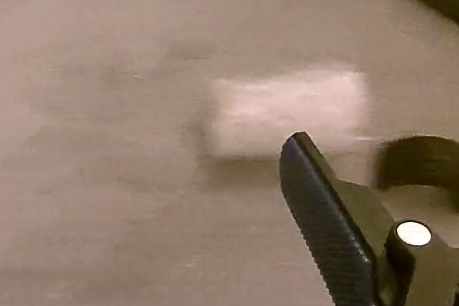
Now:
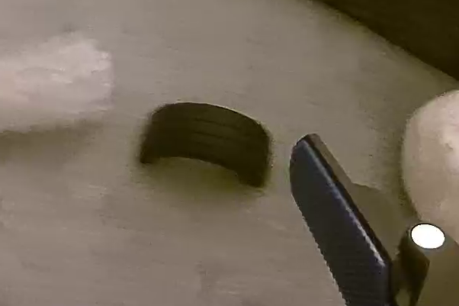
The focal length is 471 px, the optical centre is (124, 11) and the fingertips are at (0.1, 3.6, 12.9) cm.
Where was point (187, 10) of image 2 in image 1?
[398, 48]
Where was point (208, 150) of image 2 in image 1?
[438, 179]
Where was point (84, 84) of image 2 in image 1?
[351, 114]
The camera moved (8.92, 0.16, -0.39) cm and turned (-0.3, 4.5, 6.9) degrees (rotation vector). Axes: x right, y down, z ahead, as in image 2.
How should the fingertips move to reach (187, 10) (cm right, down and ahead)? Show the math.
In image 1: (398, 48)
Lens distortion: too large to triangulate
Depth ≈ 21.3 cm
Right of the camera = (x - centre x) × depth / focal length = (187 - 124) × 21.3 / 471 = 2.8 cm
Down from the camera = (y - centre y) × depth / focal length = (10 - 11) × 21.3 / 471 = 0.0 cm
Offset = (right, down, depth) - fingertips = (2.8, 0.0, 21.3) - (0.1, 3.6, 12.9) = (2.7, -3.6, 8.4) cm
If I closed now, would that point be between the fingertips? no
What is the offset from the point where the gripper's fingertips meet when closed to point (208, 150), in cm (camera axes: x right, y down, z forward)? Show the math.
In image 1: (438, 179)
Lens distortion: too large to triangulate
Depth ≈ 15.2 cm
Right of the camera ≈ 2.8 cm
Down from the camera ≈ 4.7 cm
Offset = (right, down, depth) - fingertips = (2.8, 4.7, 15.2) - (0.1, 3.6, 12.9) = (2.7, 1.1, 2.3) cm
If I closed now, would that point be between the fingertips? no
